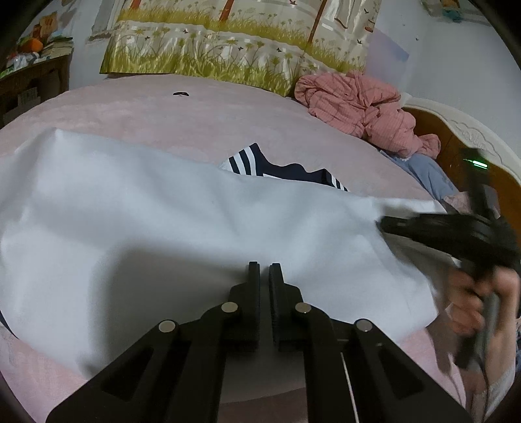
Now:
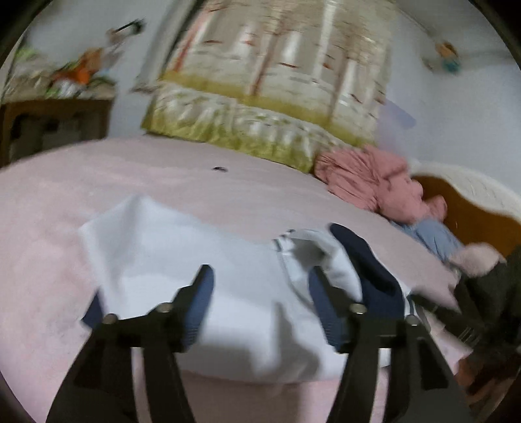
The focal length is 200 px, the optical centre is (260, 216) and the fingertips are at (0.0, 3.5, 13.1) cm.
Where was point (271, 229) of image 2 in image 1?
[233, 147]
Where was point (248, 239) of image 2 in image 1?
[198, 161]
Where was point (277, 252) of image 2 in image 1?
[235, 174]
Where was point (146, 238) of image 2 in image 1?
[42, 180]
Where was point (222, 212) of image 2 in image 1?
[171, 134]
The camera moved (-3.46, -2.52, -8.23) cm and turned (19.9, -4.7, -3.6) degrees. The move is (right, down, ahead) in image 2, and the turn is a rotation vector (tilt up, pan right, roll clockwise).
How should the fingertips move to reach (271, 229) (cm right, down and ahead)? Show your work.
Match in image 1: (233, 147)
Lens distortion: too large to triangulate
Depth by eye: about 38.5 cm
Right of the camera: about 2.3 cm
Down from the camera: about 2.4 cm
Offset = (right, down, depth) - fingertips = (2.3, 2.4, 38.5) - (0.0, 3.5, 13.1) = (2.3, -1.1, 25.4) cm
Would closing now pinch that exact spot? no
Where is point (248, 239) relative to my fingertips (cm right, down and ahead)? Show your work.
Match in image 1: (198, 161)
Lens distortion: too large to triangulate
Depth by eye: about 32.1 cm
Right of the camera = (x - centre x) * depth / focal length = (248 - 260) * 32.1 / 200 = -1.9 cm
Down from the camera = (y - centre y) * depth / focal length = (239 - 216) * 32.1 / 200 = 3.7 cm
Offset = (right, down, depth) - fingertips = (-1.9, 3.7, 32.1) - (0.0, 3.5, 13.1) = (-1.9, 0.2, 19.0) cm
Would closing now pinch that exact spot? no
